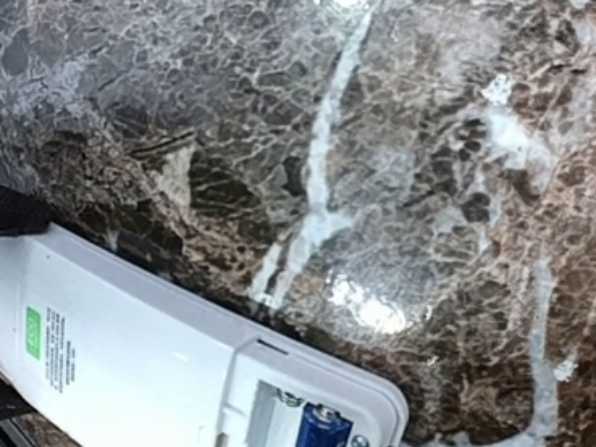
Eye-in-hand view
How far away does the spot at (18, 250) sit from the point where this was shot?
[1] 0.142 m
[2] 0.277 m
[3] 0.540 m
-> 1
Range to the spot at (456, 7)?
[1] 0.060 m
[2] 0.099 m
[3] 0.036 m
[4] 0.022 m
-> 2
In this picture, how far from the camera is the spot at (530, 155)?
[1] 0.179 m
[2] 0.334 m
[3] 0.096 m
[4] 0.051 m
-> 3
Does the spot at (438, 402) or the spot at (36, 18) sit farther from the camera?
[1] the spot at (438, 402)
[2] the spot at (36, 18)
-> 2
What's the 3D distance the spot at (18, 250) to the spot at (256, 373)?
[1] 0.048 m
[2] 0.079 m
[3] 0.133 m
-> 2
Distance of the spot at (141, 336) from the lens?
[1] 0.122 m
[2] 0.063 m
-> 1
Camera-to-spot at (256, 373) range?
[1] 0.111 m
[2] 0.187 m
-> 1
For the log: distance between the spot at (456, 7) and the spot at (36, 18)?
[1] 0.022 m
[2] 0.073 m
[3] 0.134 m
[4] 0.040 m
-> 3
